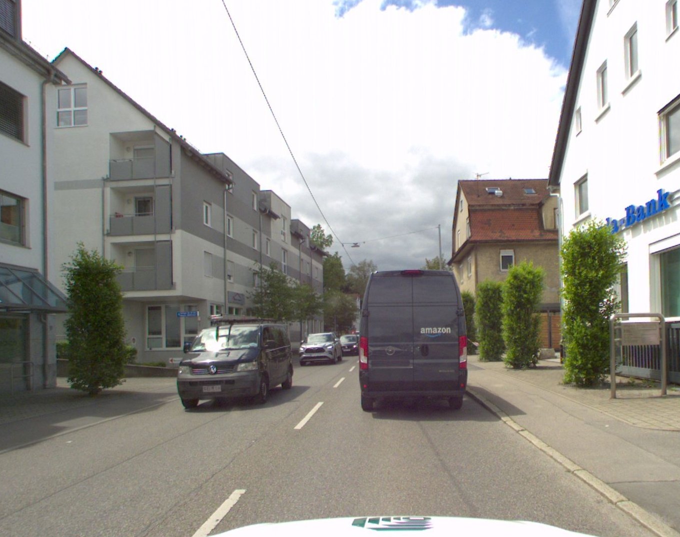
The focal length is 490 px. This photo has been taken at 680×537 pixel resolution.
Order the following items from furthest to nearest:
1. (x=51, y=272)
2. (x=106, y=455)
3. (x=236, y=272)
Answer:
1. (x=236, y=272)
2. (x=51, y=272)
3. (x=106, y=455)

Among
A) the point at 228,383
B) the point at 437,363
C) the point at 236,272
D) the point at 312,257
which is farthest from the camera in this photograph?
the point at 312,257

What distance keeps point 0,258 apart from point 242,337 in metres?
7.99

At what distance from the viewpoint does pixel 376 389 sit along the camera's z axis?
339 inches

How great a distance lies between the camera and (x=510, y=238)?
35.0m

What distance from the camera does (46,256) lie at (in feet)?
56.5

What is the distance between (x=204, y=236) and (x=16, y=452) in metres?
22.1

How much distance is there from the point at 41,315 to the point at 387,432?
1387 centimetres

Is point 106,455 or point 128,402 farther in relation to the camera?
point 128,402

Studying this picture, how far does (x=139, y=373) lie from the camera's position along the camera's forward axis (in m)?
20.6

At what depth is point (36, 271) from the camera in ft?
54.9

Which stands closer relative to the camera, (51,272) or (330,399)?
(330,399)

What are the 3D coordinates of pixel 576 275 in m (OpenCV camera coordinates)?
(5.60, 0.15, 11.01)

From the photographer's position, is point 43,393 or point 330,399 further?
point 43,393

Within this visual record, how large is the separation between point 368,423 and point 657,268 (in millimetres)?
8847

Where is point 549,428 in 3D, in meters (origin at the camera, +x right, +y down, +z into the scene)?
(3.19, 2.38, 6.84)

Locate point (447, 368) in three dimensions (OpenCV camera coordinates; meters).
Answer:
(1.98, 1.79, 8.49)

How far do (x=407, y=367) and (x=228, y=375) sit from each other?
4286 mm

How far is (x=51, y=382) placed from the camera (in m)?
16.8

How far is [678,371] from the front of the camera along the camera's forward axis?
973cm

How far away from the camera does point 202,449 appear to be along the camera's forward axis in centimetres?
662

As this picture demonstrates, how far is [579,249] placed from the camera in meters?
11.2

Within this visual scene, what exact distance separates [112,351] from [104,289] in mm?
1716
